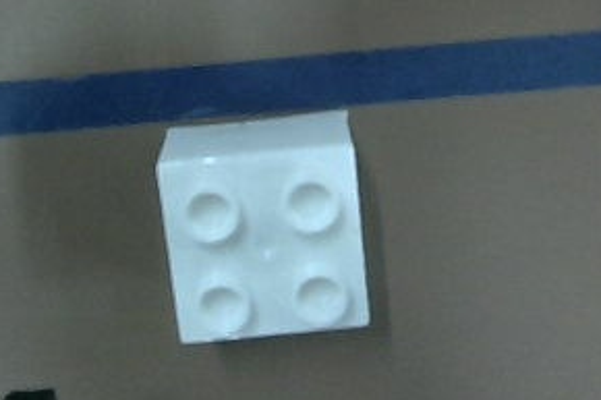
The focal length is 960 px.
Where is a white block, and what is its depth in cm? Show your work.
Location: (262, 200)
Edges: (251, 122), (273, 334)
Size in the image = sqrt((273 - 251)^2 + (334 - 122)^2) = 213 px
True size ≈ 3.6 cm
Depth = focal length * true size / size in the image = 960 * 3.6 / 213 = 16.2 cm
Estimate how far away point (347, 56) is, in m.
0.171
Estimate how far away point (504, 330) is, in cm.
18.1
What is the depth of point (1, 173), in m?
0.176
